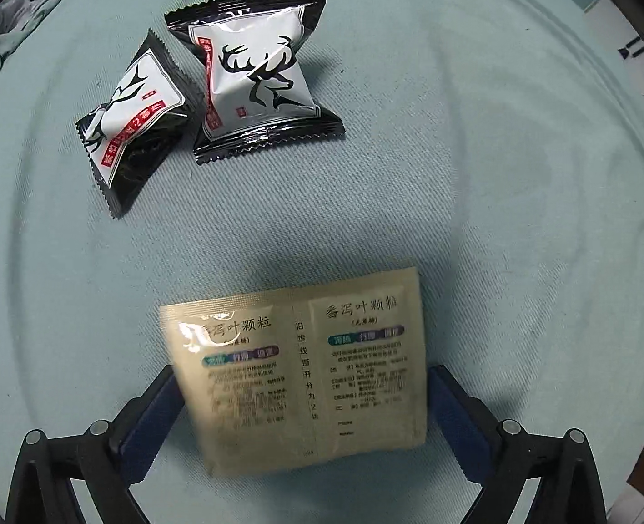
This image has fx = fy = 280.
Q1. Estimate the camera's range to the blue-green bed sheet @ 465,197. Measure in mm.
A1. Roughly 93 millimetres

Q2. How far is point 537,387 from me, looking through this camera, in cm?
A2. Roughly 9.3 centimetres

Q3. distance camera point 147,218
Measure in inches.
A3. Roughly 3.4 inches

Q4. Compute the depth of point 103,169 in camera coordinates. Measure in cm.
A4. Roughly 7.2 centimetres

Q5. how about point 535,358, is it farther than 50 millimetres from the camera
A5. Yes

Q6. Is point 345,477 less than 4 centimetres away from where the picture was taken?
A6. No

